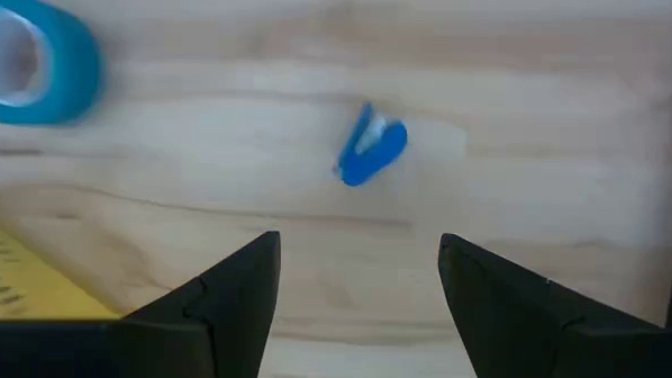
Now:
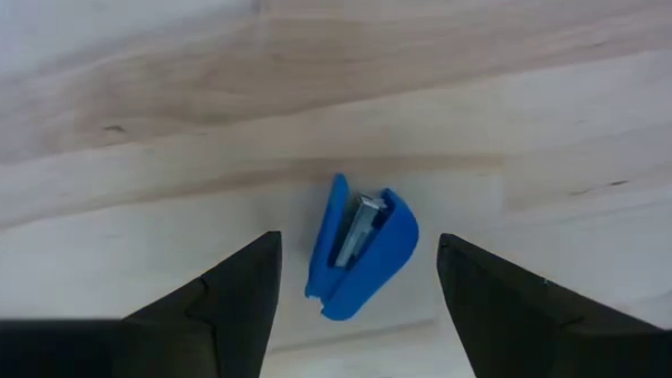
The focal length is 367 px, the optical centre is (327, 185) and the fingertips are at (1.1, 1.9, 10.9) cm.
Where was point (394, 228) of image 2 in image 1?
[392, 135]
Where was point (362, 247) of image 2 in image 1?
[372, 142]
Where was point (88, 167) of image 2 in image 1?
[234, 69]
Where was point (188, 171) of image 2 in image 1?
[286, 84]
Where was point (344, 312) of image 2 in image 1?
[355, 181]
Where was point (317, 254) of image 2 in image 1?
[346, 145]
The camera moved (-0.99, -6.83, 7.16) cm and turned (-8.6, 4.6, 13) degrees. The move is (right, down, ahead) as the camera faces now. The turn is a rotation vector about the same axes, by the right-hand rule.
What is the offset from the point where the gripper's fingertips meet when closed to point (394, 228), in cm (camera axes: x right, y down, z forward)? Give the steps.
In image 1: (392, 135)
Lens distortion: small
Without the rotation = (392, 135) rotated by (8.6, -4.6, -13) degrees = (344, 68)
Disparity in y = 68 - 228 = -160 px
Pixels from centre = 68 - 185 = -117 px
Depth = (focal length * move down - pixels from centre * move ahead) / disparity = (367 * (-6.83) - (-117) * 7.16) / (-160) = (-2506.61 - (-837.72)) / (-160) = -1668.89 / (-160) = 10.4 cm
Right of the camera = (x - centre x) * depth / focal length = (394 - 327) * 10.4 / 367 = 1.9 cm
Down from the camera = (y - centre y) * depth / focal length = (228 - 185) * 10.4 / 367 = 1.2 cm
Offset = (right, down, depth) - fingertips = (1.9, 1.2, 10.4) - (1.1, 1.9, 10.9) = (0.8, -0.7, -0.5) cm
Between the fingers? yes
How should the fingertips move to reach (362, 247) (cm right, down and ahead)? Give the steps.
In image 1: (372, 142)
Lens distortion: small
Without the rotation = (372, 142) rotated by (8.6, -4.6, -13) degrees = (326, 80)
Disparity in y = 80 - 247 = -167 px
Pixels from centre = 80 - 185 = -105 px
Depth = (focal length * move down - pixels from centre * move ahead) / disparity = (367 * (-6.83) - (-105) * 7.16) / (-167) = (-2506.61 - (-751.8)) / (-167) = -1754.81 / (-167) = 10.5 cm
Right of the camera = (x - centre x) * depth / focal length = (362 - 327) * 10.5 / 367 = 1.0 cm
Down from the camera = (y - centre y) * depth / focal length = (247 - 185) * 10.5 / 367 = 1.8 cm
Offset = (right, down, depth) - fingertips = (1.0, 1.8, 10.5) - (1.1, 1.9, 10.9) = (-0.1, -0.1, -0.4) cm
Between the fingers? yes
